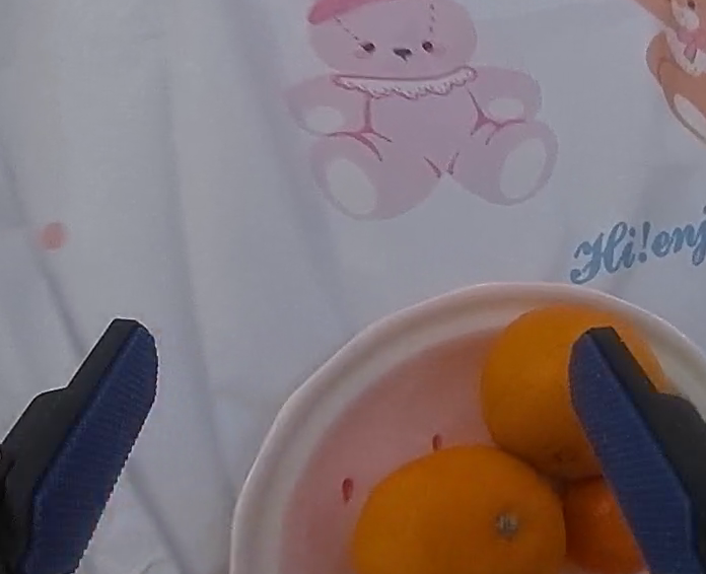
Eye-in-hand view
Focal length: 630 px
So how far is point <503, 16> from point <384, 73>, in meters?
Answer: 0.070 m.
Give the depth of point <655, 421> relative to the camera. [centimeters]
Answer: 8.5 cm.
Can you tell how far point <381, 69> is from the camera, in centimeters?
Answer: 25.7 cm.
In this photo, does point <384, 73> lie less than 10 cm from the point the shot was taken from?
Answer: No.
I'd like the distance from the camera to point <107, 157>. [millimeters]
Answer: 220 mm.
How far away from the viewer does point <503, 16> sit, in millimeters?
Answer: 271 mm.
